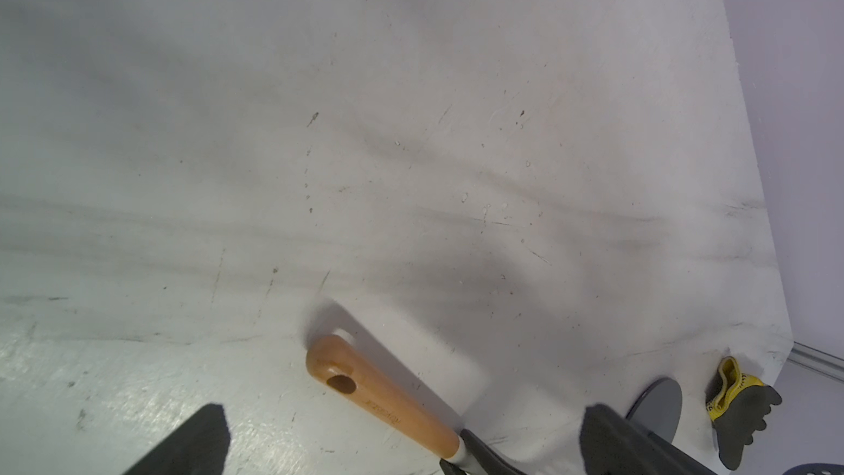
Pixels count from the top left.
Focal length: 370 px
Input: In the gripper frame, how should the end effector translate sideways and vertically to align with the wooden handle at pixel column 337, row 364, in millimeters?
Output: Left 36 mm, then down 55 mm
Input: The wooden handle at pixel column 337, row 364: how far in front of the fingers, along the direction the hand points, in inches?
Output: 2.7 in
